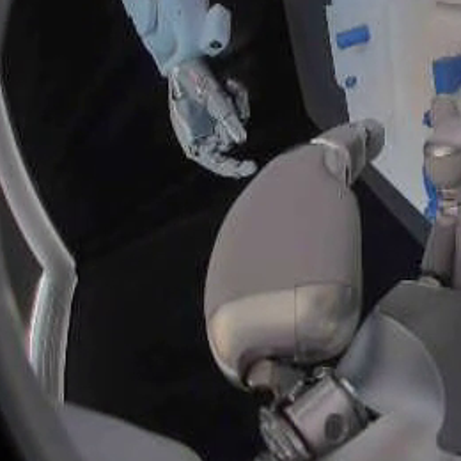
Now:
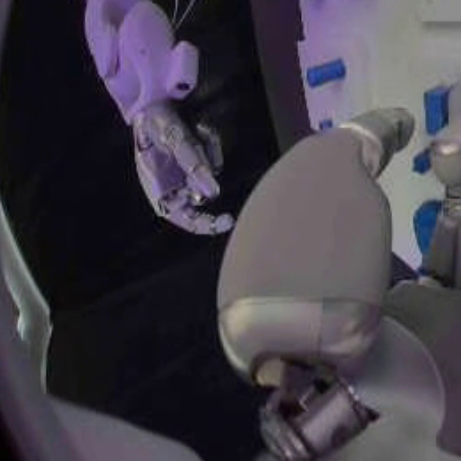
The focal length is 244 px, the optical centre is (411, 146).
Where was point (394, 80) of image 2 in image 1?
[410, 47]
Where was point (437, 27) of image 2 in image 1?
[446, 7]
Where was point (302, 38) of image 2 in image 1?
[330, 3]
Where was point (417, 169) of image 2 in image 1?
[426, 122]
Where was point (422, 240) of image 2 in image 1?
[428, 184]
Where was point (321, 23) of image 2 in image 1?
out of view
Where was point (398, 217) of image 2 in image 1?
[410, 165]
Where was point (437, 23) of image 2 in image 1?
[446, 4]
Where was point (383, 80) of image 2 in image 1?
[402, 46]
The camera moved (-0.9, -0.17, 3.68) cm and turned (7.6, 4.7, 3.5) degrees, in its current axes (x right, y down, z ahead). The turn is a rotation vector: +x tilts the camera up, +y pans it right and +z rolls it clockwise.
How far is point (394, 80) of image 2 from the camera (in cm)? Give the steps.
Match in image 1: (410, 47)
Lens distortion: too large to triangulate
Depth by eye ≈ 18.4 cm
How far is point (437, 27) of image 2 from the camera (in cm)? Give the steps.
Match in image 1: (446, 7)
Lens distortion: too large to triangulate
Depth by eye ≈ 14.5 cm
